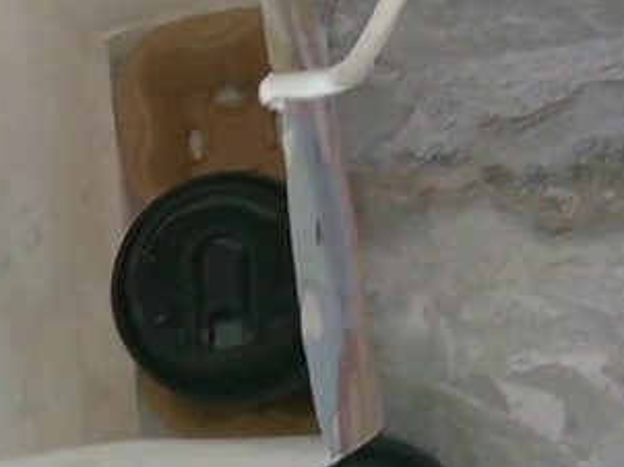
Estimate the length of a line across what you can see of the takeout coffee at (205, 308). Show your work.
True size ≈ 8.3 cm
Opposite edges: (190, 179), (217, 405)
Apparent size = sqrt((217 - 190)^2 + (405 - 179)^2) = 228 px
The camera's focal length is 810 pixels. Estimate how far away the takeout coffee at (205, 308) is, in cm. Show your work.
Depth = focal length * true size / apparent size = 810 * 8.3 / 228 = 29.5 cm
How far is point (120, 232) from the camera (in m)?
0.40
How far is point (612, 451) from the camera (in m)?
0.37
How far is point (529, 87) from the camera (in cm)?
41.4
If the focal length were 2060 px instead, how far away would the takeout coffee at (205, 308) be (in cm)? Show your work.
Depth = focal length * true size / apparent size = 2060 * 8.3 / 228 = 75.0 cm
